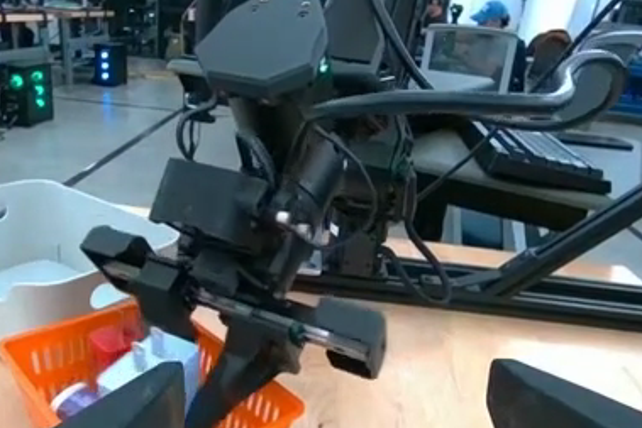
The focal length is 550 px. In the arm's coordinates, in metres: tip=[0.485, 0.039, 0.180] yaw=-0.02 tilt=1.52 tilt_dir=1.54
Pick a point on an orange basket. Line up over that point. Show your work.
Orange basket: at (48, 356)
Going straight down, the gripper lands: below the picture
Gap right in the picture ~ -0.144 m
Gap up in the picture ~ 0.197 m
Picture right, in the arm's axes = (cos(yaw), sin(yaw)) = (cos(-0.02), sin(-0.02)) = (1.000, -0.020)
Picture up, in the arm's axes = (-sin(yaw), cos(yaw)) = (0.020, 1.000)
Move = gap right * picture right + gap up * picture up = -0.144 * (1.000, -0.020) + 0.197 * (0.020, 1.000) = (-0.140, 0.200) m
New position = tip + move = (0.485, 0.039) + (-0.140, 0.200) = (0.345, 0.239) m
Distance to move = sqrt((-0.140)**2 + 0.200**2) = 0.244 m
Lined up already (within 0.02 m)? 0.244 >= 0.02, so no
